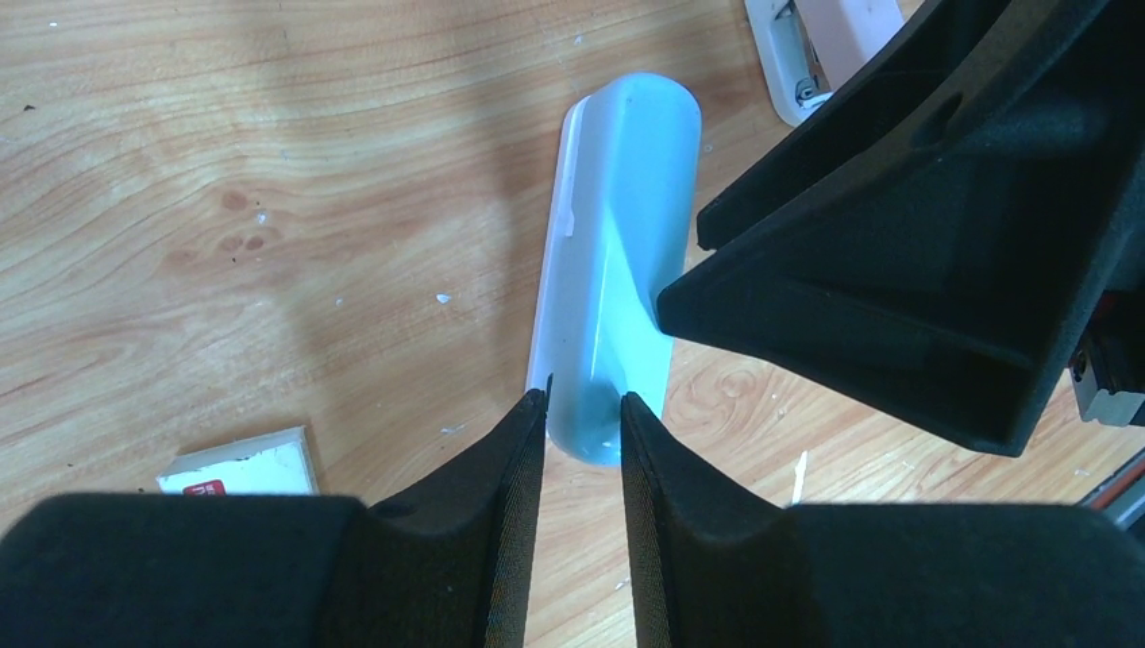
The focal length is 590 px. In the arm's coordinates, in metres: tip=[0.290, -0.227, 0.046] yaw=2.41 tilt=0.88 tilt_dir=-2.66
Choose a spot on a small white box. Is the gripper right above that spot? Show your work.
Small white box: at (255, 466)
Spot straight below the gripper: (580, 402)
Gap right in the picture ~ -0.076 m
Gap up in the picture ~ -0.016 m
Picture right, in the arm's axes = (cos(yaw), sin(yaw)) = (cos(2.41), sin(2.41)) = (-0.744, 0.668)
Picture up, in the arm's axes = (-sin(yaw), cos(yaw)) = (-0.668, -0.744)
Move = gap right * picture right + gap up * picture up = -0.076 * (-0.744, 0.668) + (-0.016) * (-0.668, -0.744) = (0.067, -0.039) m
Goal = tip + move = (0.290, -0.227) + (0.067, -0.039) = (0.357, -0.266) m
Length of the move = sqrt(0.067**2 + (-0.039)**2) = 0.078 m
Lined up (within 0.02 m)? 0.078 >= 0.02, so no
